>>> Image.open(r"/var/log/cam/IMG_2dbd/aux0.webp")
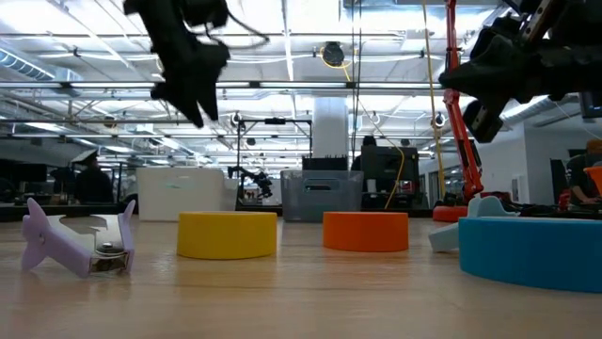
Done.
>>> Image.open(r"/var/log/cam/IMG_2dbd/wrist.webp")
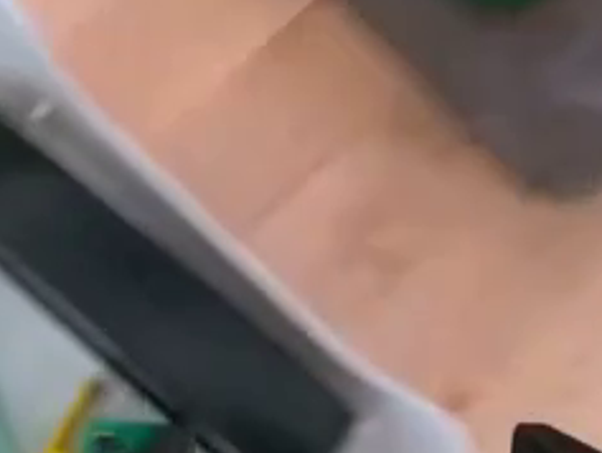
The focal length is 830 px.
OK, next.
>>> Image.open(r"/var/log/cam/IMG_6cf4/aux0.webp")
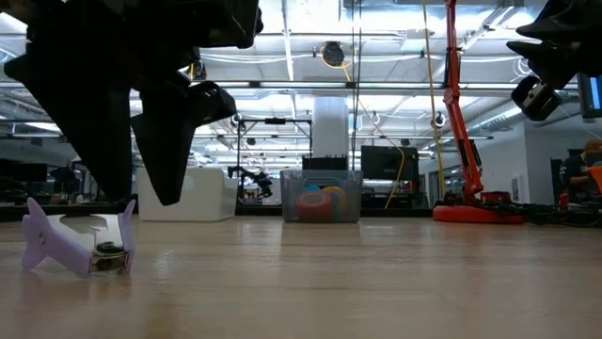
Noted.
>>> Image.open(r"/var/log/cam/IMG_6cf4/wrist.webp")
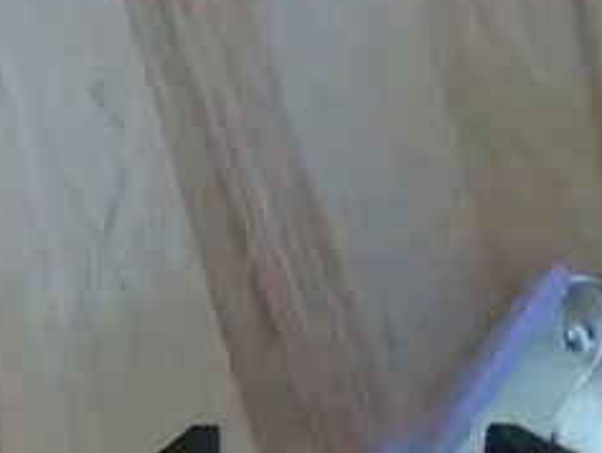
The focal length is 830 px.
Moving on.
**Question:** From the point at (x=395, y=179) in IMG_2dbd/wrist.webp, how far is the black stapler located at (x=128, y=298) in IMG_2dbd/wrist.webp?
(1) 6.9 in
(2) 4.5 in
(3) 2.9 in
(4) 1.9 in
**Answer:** (2)

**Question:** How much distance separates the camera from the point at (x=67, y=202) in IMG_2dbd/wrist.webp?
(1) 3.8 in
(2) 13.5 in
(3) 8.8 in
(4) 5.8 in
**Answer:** (3)

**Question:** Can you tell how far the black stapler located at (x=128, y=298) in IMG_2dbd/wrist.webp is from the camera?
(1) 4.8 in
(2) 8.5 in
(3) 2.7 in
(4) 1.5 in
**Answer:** (2)

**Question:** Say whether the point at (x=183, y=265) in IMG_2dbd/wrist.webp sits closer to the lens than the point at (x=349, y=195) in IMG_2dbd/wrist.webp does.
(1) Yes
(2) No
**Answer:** (1)

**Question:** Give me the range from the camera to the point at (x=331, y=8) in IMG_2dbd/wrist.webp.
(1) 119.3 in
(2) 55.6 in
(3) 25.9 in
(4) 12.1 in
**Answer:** (4)

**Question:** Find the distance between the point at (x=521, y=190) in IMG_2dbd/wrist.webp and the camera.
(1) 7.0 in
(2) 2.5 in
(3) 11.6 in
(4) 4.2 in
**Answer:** (3)

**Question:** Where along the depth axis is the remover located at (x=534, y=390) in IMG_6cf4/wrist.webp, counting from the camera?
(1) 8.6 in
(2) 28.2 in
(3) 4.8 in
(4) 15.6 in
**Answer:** (3)

